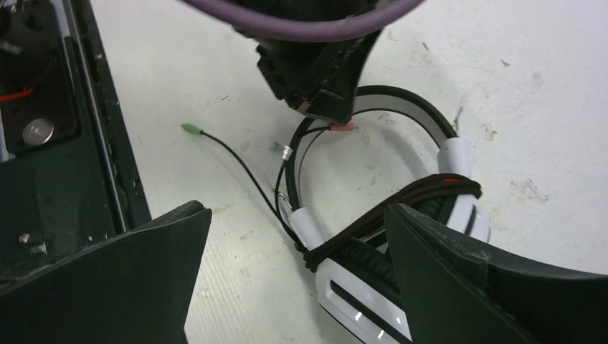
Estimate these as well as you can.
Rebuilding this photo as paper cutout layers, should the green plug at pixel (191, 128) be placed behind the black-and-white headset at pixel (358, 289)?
Yes

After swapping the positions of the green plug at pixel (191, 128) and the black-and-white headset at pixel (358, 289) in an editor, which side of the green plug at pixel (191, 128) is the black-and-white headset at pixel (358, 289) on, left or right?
Left

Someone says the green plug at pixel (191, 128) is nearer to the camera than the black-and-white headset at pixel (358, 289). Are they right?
No

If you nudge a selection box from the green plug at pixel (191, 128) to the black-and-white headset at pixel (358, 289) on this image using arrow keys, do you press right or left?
Right

